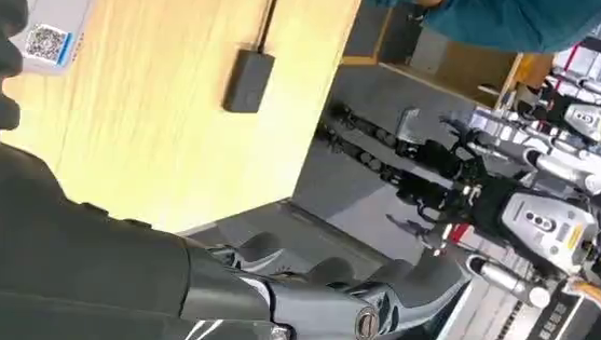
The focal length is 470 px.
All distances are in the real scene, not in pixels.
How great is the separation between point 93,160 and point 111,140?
0.87 inches

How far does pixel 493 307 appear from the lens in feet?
20.38

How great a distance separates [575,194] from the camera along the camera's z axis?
2.12 m

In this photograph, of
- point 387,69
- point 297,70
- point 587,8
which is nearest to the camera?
point 297,70

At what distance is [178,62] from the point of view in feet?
1.45

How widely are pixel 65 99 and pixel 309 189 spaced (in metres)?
2.32

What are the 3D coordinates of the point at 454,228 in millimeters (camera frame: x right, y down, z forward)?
(764, 286, 2268)

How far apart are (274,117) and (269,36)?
0.411 feet

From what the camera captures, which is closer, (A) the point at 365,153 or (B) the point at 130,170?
(B) the point at 130,170

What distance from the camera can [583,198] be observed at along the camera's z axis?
210.1cm

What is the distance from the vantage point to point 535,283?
2.05 metres

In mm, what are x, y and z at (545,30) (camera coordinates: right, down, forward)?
(465, -265, 839)

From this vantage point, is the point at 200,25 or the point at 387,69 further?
the point at 387,69

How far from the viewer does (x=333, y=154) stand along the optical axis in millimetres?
2729

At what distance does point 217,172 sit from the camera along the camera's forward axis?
575 millimetres

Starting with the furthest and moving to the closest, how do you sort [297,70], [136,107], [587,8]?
[587,8], [297,70], [136,107]

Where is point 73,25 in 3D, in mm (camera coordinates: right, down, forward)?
(-149, -96, 315)

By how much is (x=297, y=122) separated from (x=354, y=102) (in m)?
2.07

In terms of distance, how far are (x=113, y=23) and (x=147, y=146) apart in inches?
5.05

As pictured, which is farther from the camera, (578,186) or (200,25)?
(578,186)

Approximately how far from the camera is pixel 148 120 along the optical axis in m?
0.44

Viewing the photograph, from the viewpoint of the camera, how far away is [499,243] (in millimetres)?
2157

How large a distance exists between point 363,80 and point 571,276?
1459 millimetres
